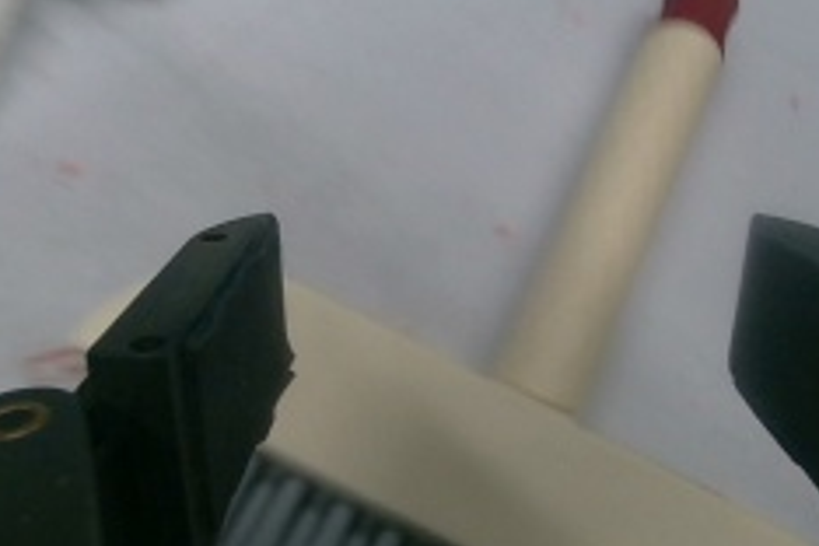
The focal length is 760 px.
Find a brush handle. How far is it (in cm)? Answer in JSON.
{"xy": [547, 365], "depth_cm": 16.6}
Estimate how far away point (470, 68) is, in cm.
20.9
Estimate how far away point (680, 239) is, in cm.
19.8
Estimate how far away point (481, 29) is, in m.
0.216
